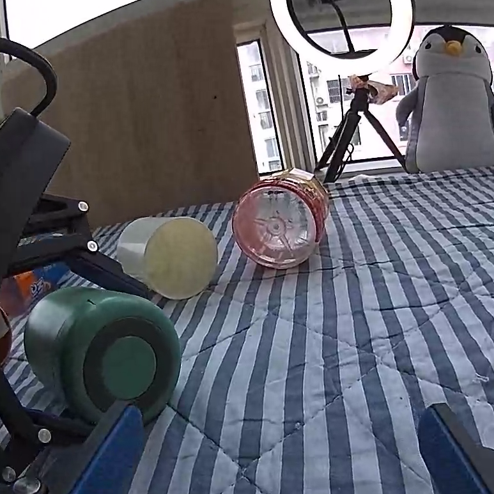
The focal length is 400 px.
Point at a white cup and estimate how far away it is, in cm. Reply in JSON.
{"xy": [172, 254], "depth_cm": 32.9}
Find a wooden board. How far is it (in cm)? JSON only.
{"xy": [150, 110], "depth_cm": 63.1}
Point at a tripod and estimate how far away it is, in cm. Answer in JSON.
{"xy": [331, 162], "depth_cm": 62.1}
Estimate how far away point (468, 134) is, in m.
0.58
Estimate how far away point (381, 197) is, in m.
0.54
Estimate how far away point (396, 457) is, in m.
0.16
